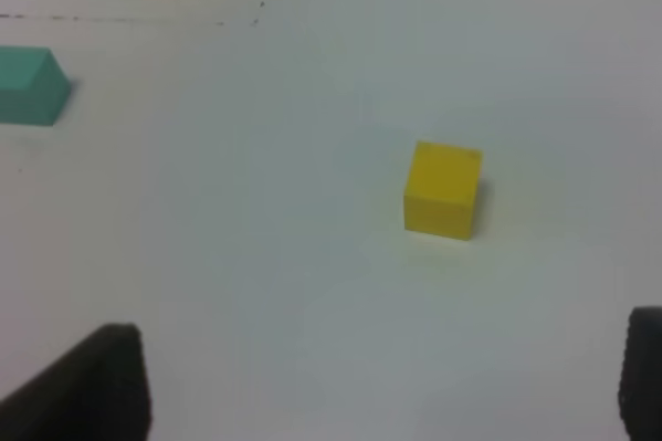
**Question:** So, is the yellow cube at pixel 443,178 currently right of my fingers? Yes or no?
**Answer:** Yes.

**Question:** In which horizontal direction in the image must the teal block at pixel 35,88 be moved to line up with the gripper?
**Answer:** Right.

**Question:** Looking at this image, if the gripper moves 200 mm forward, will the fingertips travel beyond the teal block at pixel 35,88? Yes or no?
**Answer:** No.

